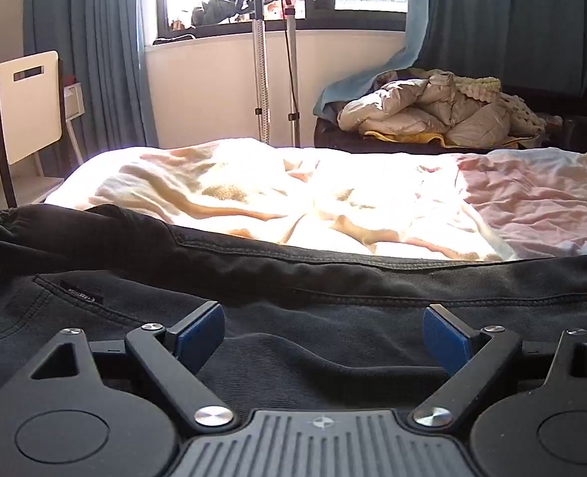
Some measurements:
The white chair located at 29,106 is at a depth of 37.4 inches.
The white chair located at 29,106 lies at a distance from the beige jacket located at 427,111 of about 54.0 inches.
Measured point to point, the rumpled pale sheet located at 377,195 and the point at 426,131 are 31.8 inches apart.
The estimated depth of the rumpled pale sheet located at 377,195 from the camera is 17.7 inches.
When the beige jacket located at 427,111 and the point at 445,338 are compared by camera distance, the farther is the beige jacket located at 427,111.
